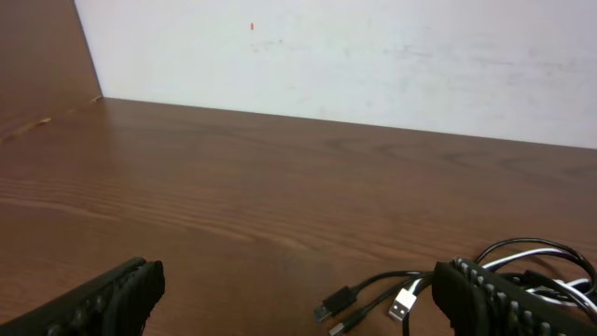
the depth at the surface at (x=131, y=313)? (in millimetres) A rough figure will do. -> 84 millimeters
the depth at the pale wall at (x=373, y=56)? (in millimetres) A rough figure will do. -> 534 millimeters
the depth at the surface at (x=118, y=232)? (in millimetres) A rough figure will do. -> 326 millimeters
the depth at the surface at (x=29, y=36)? (in millimetres) A rough figure will do. -> 498 millimeters
the depth at the surface at (x=233, y=268)? (in millimetres) A rough figure will do. -> 295 millimeters
